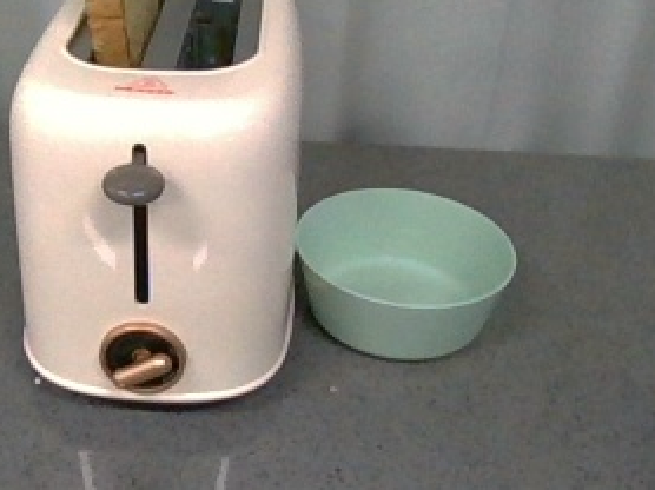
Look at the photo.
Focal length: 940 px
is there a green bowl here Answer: Yep.
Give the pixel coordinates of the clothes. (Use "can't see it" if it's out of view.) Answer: can't see it
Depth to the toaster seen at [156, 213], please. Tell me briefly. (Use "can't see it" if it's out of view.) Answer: That's 38.2 cm.
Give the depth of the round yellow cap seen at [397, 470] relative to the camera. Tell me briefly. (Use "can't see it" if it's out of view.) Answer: can't see it
